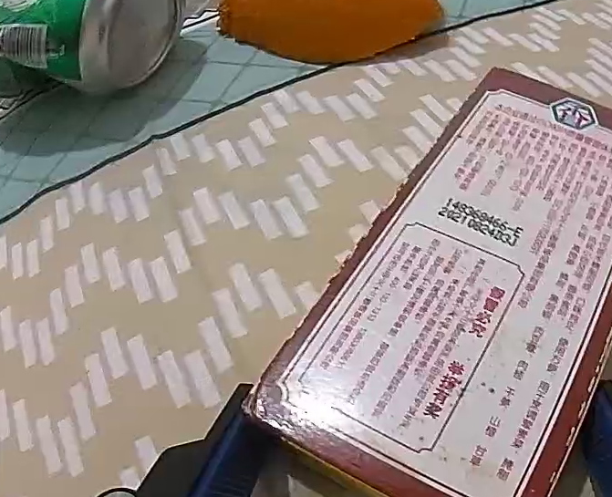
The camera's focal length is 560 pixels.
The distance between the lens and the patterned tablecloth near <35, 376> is 15 cm.
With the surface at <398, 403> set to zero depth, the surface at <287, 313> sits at 5 cm.
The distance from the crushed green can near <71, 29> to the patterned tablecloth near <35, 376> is 12 cm.
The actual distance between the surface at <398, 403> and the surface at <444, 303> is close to 2 cm.
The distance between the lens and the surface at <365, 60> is 21 cm.
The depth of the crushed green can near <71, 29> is 18 cm.
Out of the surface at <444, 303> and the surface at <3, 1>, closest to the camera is the surface at <444, 303>.
